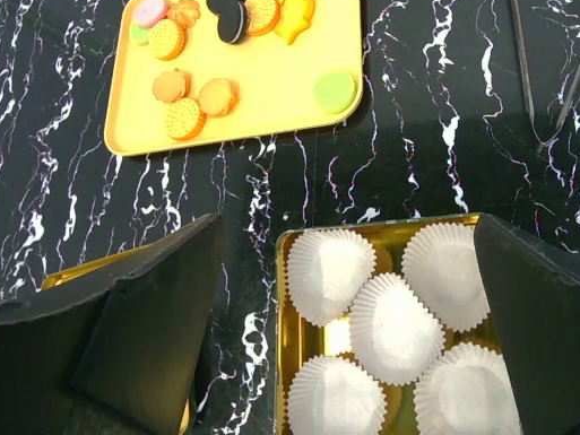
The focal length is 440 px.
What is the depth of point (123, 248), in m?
0.463
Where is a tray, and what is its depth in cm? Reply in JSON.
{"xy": [274, 72], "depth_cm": 46.1}
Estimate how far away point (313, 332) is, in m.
0.358
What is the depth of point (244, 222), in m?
0.427
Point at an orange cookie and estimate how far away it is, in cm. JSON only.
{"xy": [183, 118], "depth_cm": 46.9}
